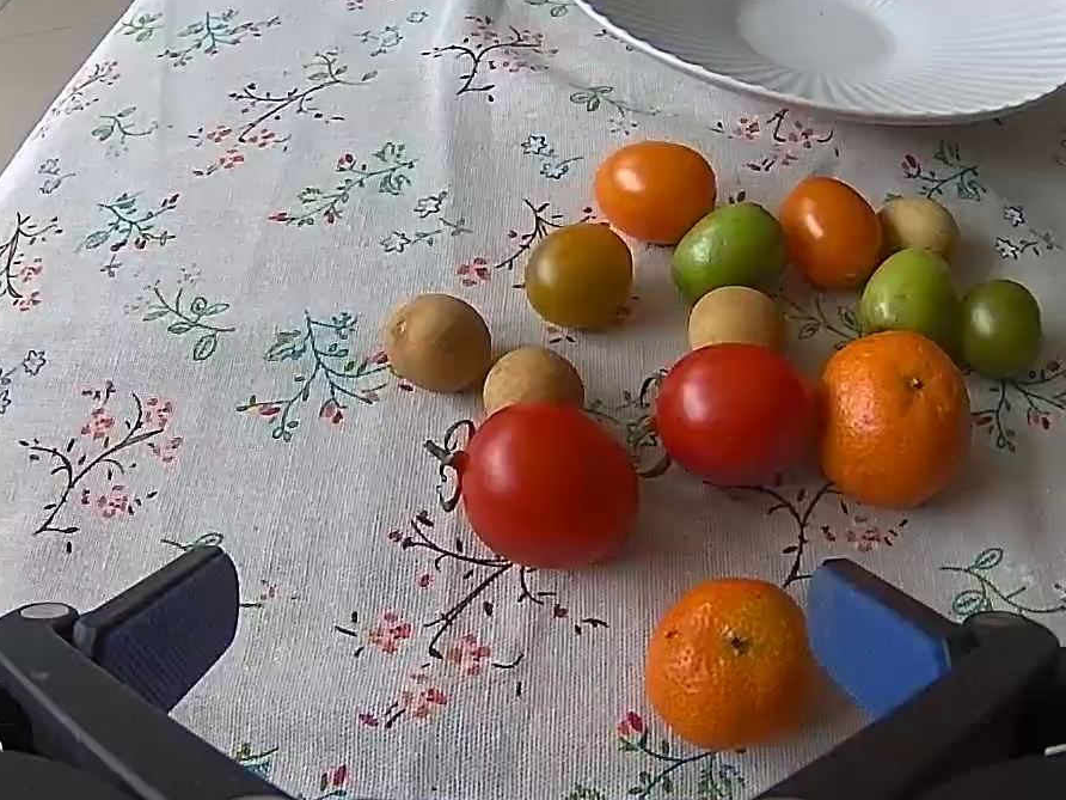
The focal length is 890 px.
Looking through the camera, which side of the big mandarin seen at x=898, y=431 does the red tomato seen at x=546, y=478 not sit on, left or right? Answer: Right
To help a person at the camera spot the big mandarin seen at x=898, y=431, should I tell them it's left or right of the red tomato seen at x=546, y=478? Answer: Right
